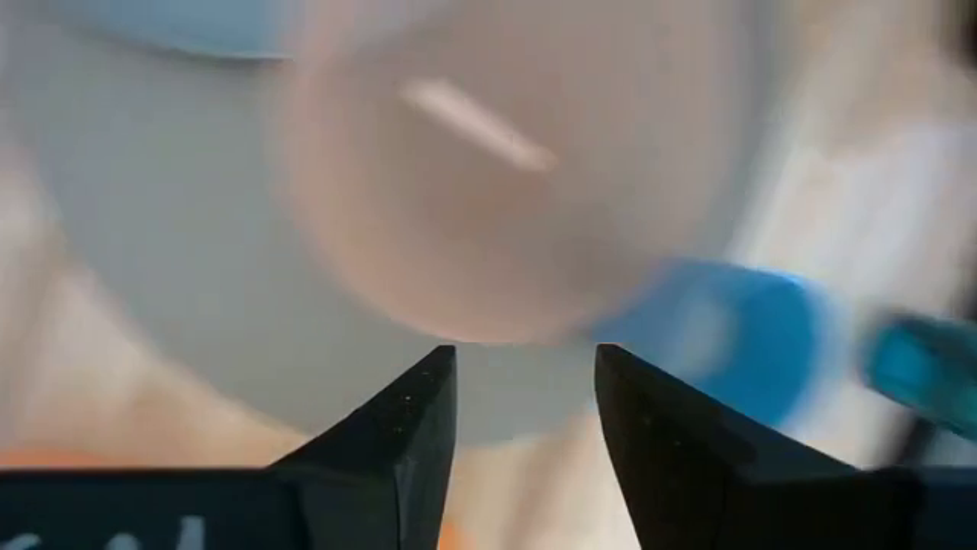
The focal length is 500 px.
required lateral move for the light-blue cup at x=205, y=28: Left
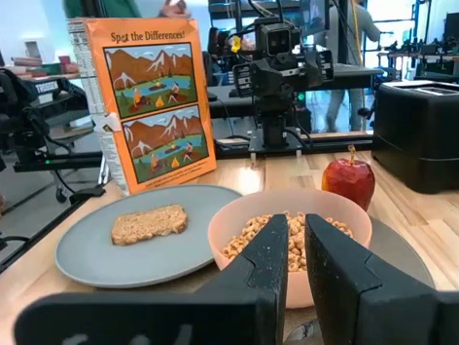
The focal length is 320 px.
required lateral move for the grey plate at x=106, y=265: Left
